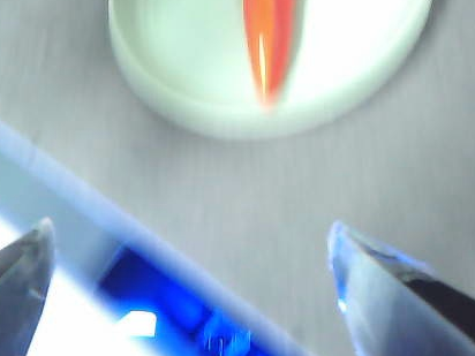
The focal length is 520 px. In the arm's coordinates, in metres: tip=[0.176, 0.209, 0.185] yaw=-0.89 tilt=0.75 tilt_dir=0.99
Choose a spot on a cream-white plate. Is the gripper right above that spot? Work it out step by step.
Cream-white plate: at (179, 44)
Where the gripper would land: (276, 283)
Gap right in the image ≈ -0.057 m
Gap up in the image ≈ 0.155 m
Image right, in the arm's axes = (cos(yaw), sin(yaw)) = (cos(-0.89), sin(-0.89)) = (0.629, -0.777)
Image up, in the arm's axes = (-sin(yaw), cos(yaw)) = (0.777, 0.629)
Move = gap right · image right + gap up · image up = -0.057 · (0.629, -0.777) + 0.155 · (0.777, 0.629) = (0.085, 0.142) m
New position = tip + move = (0.176, 0.209) + (0.085, 0.142) = (0.261, 0.351) m
Distance to move = √(0.085² + 0.142²) = 0.165 m
Lined up (within 0.02 m)? 0.165 ≥ 0.02, so no
